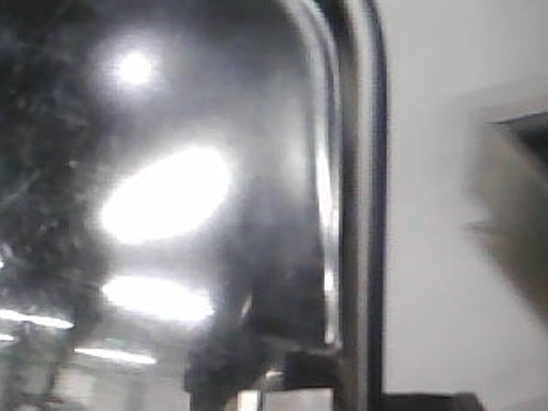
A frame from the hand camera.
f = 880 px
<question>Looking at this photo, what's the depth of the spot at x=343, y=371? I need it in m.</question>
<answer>About 0.108 metres</answer>
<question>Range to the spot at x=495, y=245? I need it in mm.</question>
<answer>About 602 millimetres</answer>
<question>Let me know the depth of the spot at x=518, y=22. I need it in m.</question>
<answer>About 0.854 metres</answer>
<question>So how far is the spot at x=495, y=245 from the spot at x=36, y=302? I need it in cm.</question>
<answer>About 48.5 centimetres</answer>
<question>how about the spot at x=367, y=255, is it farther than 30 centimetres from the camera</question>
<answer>No</answer>
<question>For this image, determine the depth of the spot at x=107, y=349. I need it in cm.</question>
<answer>About 15.6 centimetres</answer>
